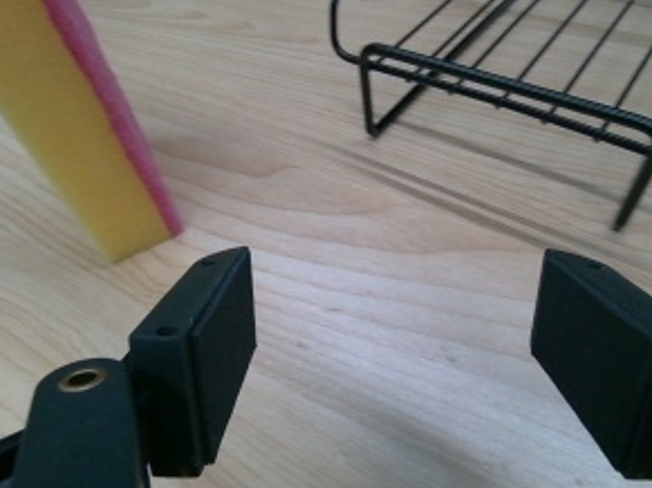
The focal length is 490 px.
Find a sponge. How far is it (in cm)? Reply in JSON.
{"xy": [21, 39], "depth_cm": 12.2}
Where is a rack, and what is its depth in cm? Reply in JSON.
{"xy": [476, 25], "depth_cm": 26.5}
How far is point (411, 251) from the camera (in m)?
0.177
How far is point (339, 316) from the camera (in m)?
0.163
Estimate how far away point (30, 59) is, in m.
0.126
